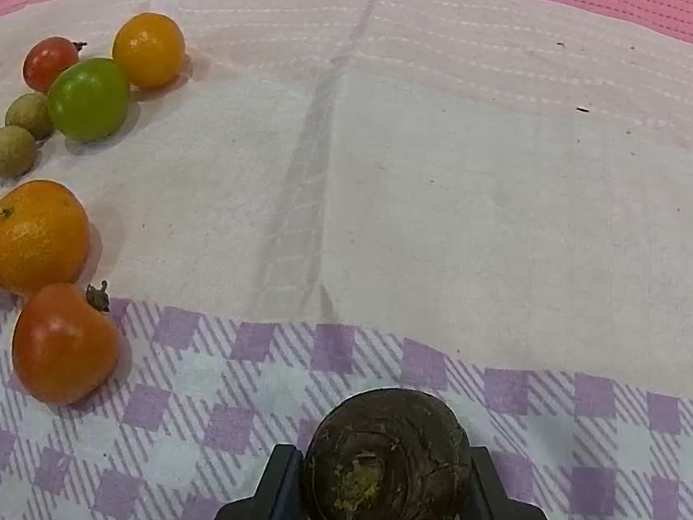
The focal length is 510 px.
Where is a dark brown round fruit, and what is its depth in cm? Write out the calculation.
Location: (386, 468)
Opposite edges: (301, 478), (469, 478)
Apparent span = 469 - 301 = 168 px
Physical span ~ 3.7 cm
Distance = focal length * physical span / apparent span = 510 * 3.7 / 168 = 11.2 cm
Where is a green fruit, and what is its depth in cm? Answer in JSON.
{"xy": [88, 98], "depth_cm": 16.7}
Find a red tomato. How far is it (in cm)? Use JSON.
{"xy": [51, 57], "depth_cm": 19.2}
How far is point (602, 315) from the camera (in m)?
0.148
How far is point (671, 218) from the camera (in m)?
0.167
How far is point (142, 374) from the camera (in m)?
0.138
